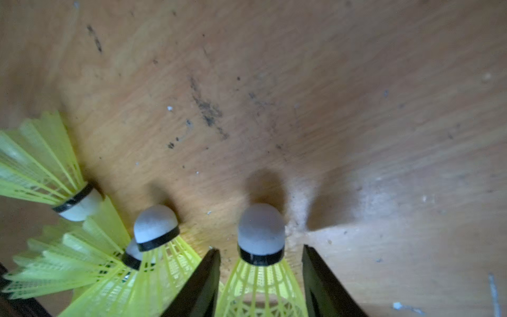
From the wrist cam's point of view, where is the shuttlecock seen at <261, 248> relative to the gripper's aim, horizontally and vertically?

That's 0.3 centimeters to the right and 1.4 centimeters up.

